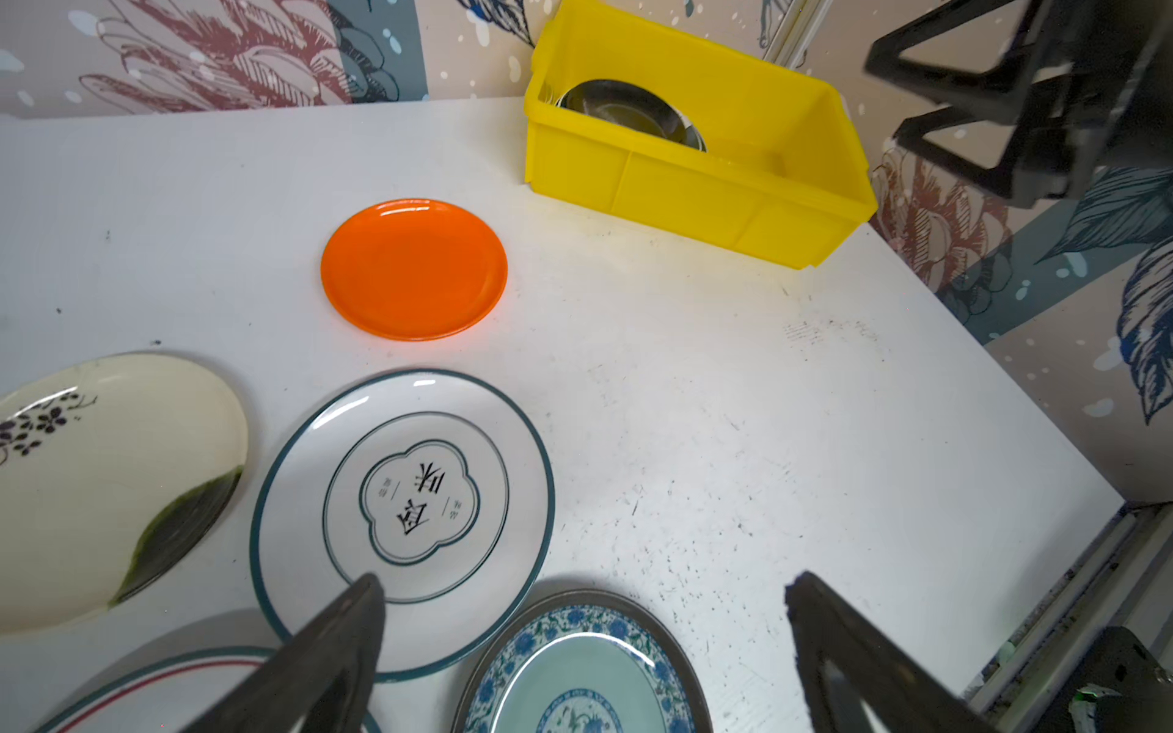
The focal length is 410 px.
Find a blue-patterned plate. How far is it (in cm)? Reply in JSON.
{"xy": [584, 667], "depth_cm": 25.7}
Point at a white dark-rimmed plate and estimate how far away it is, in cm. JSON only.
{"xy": [409, 487], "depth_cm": 28.6}
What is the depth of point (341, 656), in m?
0.079
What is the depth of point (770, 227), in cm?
44.6
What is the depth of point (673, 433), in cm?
35.2
